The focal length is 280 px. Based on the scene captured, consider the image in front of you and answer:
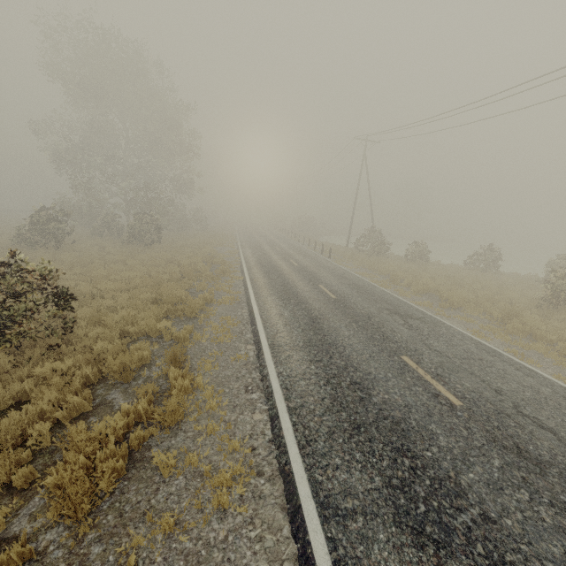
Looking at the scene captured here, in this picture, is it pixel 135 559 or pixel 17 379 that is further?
pixel 17 379

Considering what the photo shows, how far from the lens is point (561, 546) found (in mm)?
3342

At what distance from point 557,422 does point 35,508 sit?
8.75 metres

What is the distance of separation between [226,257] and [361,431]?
1875 centimetres

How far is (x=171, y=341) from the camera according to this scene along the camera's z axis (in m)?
8.14

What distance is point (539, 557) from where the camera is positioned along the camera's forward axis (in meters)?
3.21

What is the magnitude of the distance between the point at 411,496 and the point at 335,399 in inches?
83.3

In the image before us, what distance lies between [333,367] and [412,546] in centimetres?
382

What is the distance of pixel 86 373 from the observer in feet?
20.5

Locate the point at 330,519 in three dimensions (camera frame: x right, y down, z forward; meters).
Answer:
(0.59, 2.96, 3.55)

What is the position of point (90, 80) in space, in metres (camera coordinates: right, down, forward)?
(-16.71, -17.63, 24.58)

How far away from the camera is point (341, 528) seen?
11.3 feet

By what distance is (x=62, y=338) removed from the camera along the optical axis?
7441 mm

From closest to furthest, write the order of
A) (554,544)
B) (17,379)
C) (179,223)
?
(554,544), (17,379), (179,223)

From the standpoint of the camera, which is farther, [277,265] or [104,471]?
[277,265]

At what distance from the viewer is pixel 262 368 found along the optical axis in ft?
22.9

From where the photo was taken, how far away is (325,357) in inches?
291

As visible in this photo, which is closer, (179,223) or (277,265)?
(277,265)

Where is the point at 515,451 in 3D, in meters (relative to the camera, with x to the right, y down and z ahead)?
(3.85, 2.79, 4.69)

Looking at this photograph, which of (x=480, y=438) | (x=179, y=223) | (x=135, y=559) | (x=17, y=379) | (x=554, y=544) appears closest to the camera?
(x=135, y=559)

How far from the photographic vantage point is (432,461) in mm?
4410

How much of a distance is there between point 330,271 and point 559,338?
1130cm

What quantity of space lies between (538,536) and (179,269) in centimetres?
1519
